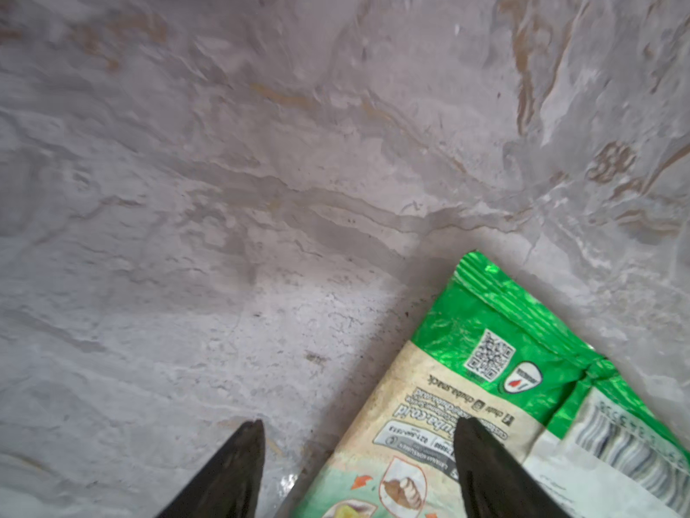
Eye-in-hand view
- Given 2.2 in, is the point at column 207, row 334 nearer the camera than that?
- No
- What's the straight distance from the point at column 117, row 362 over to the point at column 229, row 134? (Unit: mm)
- 105 mm
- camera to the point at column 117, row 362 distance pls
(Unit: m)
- 0.132 m
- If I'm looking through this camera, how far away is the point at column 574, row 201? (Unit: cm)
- 12.9 cm
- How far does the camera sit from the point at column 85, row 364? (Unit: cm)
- 13.2 cm
